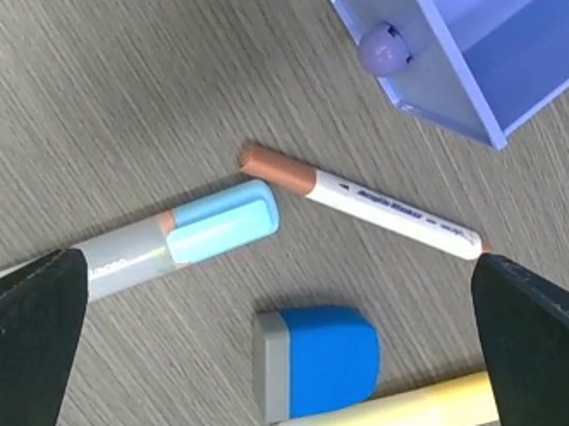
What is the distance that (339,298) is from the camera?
0.993 ft

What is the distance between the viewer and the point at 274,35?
0.26m

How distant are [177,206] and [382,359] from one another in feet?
0.40

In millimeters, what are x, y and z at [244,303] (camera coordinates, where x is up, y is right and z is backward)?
(-38, -17, -291)

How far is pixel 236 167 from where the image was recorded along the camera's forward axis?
27.4 centimetres

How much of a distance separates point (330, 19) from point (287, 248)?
3.81 inches

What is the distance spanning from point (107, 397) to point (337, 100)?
158 mm

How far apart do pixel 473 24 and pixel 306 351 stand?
0.505 feet

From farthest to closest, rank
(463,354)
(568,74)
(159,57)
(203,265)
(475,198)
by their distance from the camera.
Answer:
1. (463,354)
2. (475,198)
3. (203,265)
4. (159,57)
5. (568,74)

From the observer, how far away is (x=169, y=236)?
0.26 meters

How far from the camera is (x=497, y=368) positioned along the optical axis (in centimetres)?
13.1

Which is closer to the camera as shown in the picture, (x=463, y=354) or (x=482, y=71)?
(x=482, y=71)

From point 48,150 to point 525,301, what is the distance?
0.633 feet

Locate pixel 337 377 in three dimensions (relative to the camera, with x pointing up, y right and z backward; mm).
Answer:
(-69, 23, -289)

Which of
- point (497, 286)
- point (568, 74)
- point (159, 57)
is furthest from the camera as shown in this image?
point (159, 57)

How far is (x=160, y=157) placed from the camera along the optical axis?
0.867 ft

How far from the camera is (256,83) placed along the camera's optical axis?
0.27 m

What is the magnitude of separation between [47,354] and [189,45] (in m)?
0.16

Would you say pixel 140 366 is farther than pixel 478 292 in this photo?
Yes

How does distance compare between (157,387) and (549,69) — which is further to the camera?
(157,387)

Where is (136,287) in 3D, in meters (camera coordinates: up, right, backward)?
(-0.030, -0.060, -0.277)

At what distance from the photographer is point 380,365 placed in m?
0.32

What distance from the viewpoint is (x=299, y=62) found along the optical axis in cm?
26.8
